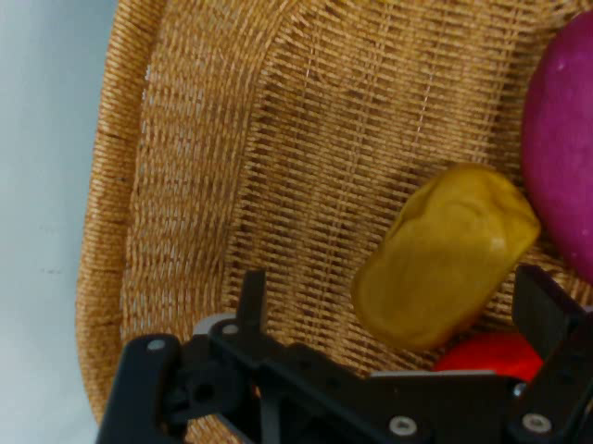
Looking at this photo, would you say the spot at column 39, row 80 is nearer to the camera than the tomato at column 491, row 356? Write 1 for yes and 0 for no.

0

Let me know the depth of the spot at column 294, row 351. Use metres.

0.121 metres

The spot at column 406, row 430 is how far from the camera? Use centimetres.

9.3 centimetres

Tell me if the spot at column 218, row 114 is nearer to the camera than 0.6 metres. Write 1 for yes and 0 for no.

1

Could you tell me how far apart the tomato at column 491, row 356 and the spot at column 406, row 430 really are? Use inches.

6.0 inches

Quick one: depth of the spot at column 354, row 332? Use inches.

11.9 inches

